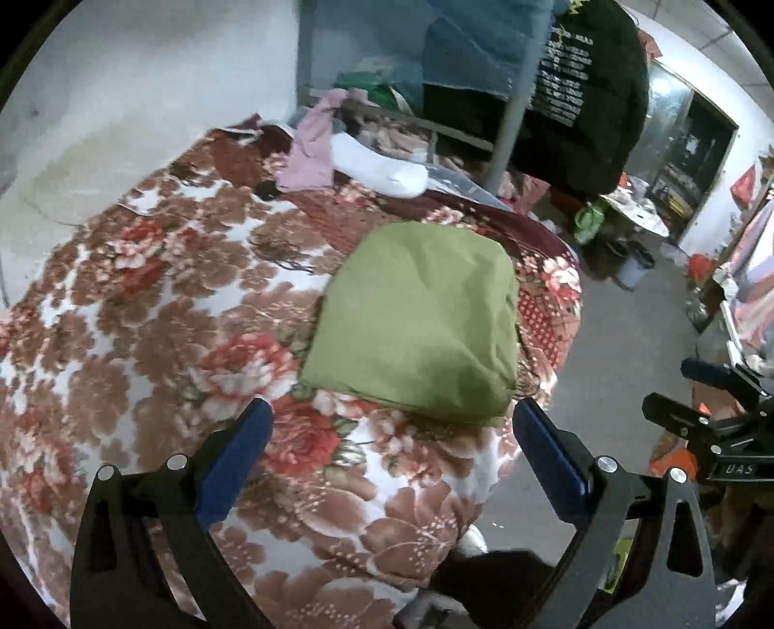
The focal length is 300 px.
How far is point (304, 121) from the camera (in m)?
0.827
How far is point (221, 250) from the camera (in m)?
0.630
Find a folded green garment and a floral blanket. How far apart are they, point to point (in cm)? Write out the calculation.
Folded green garment: at (416, 319), depth ~ 46.4 cm
Floral blanket: at (146, 310), depth ~ 49.2 cm
Offset across the image ~ 57.6 cm
Depth offset = 49.2 - 46.4 = 2.8 cm
Straight-line distance = sqrt(offset across the image**2 + depth offset**2) = sqrt(57.6**2 + 2.8**2) = 57.7 cm
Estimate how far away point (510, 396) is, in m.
0.409
